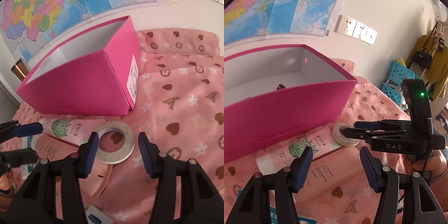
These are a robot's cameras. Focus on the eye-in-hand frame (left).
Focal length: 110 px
**Which of pixel (96, 127) and pixel (97, 134) is at the front, depth-wise?
[A] pixel (96, 127)
[B] pixel (97, 134)**
[B]

**What's the camera depth reading for the tape roll near (114, 141)?
[A] 143 millimeters
[B] 55 millimeters
[C] 89 millimeters
[D] 34 millimeters**
[A]

**What's the camera's distance to pixel (114, 174)?
[A] 115 millimeters
[B] 201 millimeters
[C] 38 millimeters
[D] 66 millimeters**
[A]

**Quick one: depth of pixel (145, 111)?
[A] 149 millimeters
[B] 233 millimeters**
[A]

**Pixel (145, 111) to the tape roll near (114, 141), how far?
[A] 43 millimeters
[B] 63 millimeters**
[B]

